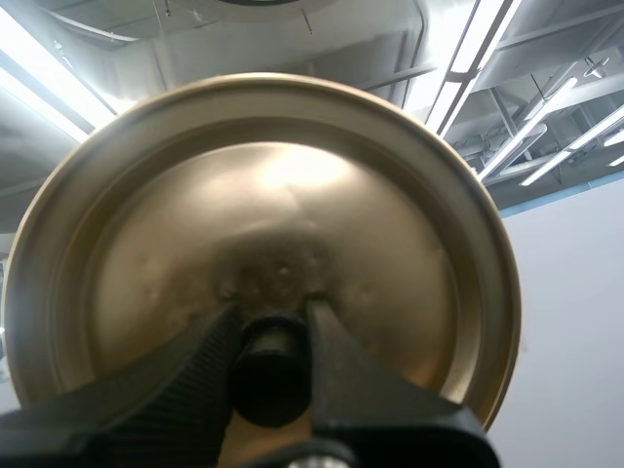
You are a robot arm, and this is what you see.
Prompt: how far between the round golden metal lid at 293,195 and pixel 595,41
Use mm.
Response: Approx. 3257mm

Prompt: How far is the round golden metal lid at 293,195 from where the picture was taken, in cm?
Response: Approx. 13.6cm

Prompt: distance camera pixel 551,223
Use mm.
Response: Approx. 530mm

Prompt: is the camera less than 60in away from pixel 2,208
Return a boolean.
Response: False

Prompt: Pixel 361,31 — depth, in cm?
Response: Approx. 184.0cm

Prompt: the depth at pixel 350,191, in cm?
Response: Approx. 13.7cm

